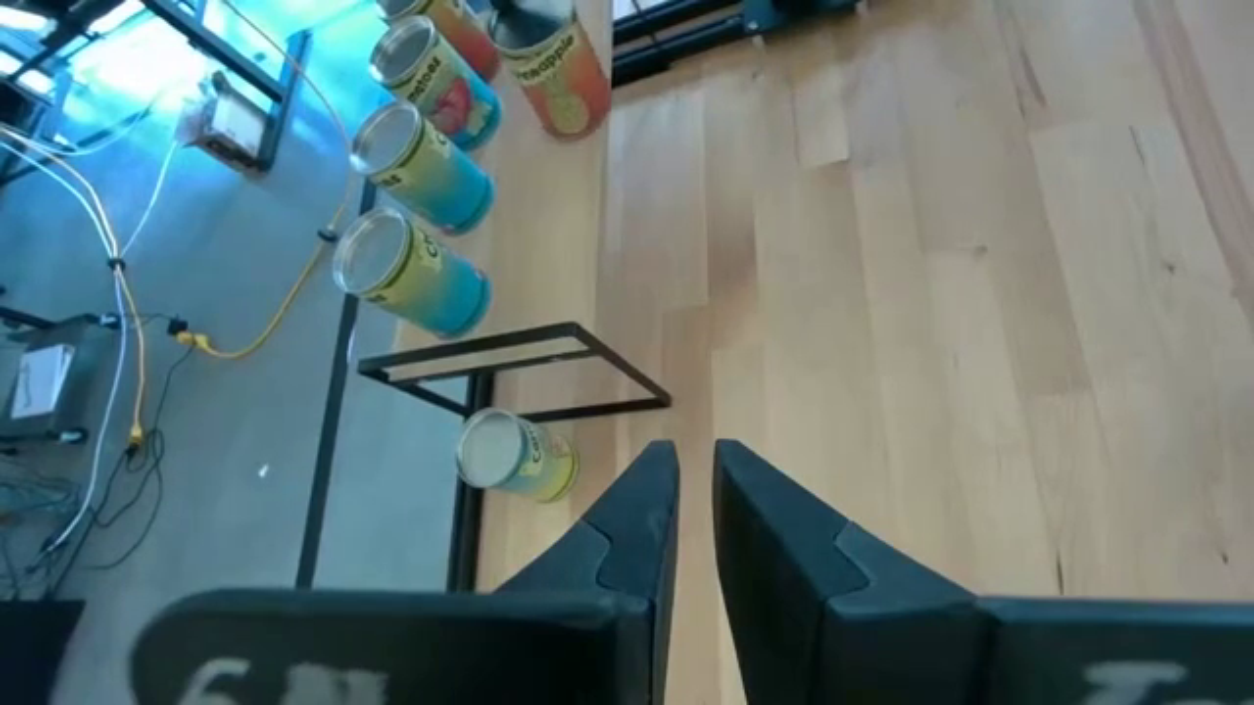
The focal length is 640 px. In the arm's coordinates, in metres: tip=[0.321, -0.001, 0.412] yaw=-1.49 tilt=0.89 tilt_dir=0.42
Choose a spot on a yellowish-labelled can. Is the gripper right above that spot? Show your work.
Yellowish-labelled can: pixel (516, 459)
Going straight down, the gripper lands at: (875, 631)
Offset right in the picture ≈ -0.251 m
Offset up in the picture ≈ 0.134 m
Picture right, in the arm's axes = (cos(yaw), sin(yaw)) = (cos(-1.49), sin(-1.49)) = (0.081, -0.997)
Picture up, in the arm's axes = (-sin(yaw), cos(yaw)) = (0.997, 0.081)
Move = offset right · picture right + offset up · picture up = -0.251 · (0.081, -0.997) + 0.134 · (0.997, 0.081) = (0.113, 0.261) m
Goal = tip + move = (0.321, -0.001) + (0.113, 0.261) = (0.434, 0.260) m
Length of the move = √(0.113² + 0.261²) = 0.284 m
Lined up (within 0.02 m)? 0.284 ≥ 0.02, so no
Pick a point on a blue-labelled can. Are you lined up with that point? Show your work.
Blue-labelled can: pixel (394, 267)
Going straight down, the gripper lands at: (875, 631)
Offset right in the picture ≈ -0.261 m
Offset up in the picture ≈ 0.228 m
Picture right, in the arm's axes = (cos(yaw), sin(yaw)) = (cos(-1.49), sin(-1.49)) = (0.081, -0.997)
Picture up, in the arm's axes = (-sin(yaw), cos(yaw)) = (0.997, 0.081)
Move = offset right · picture right + offset up · picture up = -0.261 · (0.081, -0.997) + 0.228 · (0.997, 0.081) = (0.206, 0.279) m
Goal = tip + move = (0.321, -0.001) + (0.206, 0.279) = (0.527, 0.278) m
Length of the move = √(0.206² + 0.279²) = 0.347 m
Lined up (within 0.02 m)? 0.347 ≥ 0.02, so no
